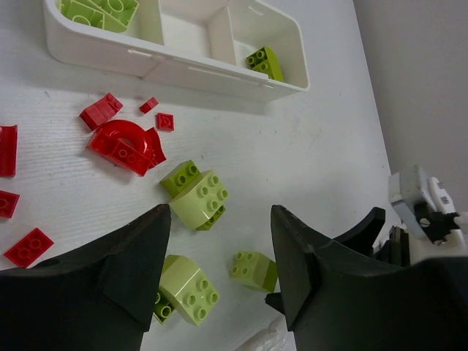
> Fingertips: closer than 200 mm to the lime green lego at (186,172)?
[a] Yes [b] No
[a]
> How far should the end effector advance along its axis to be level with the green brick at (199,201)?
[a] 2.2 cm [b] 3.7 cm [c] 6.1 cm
[c]
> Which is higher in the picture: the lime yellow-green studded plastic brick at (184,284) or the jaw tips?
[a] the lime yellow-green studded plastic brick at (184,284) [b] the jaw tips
[b]
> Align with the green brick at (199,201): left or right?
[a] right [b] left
[b]
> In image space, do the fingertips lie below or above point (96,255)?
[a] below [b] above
[b]
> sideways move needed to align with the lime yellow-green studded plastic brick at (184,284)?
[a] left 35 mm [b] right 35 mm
[a]
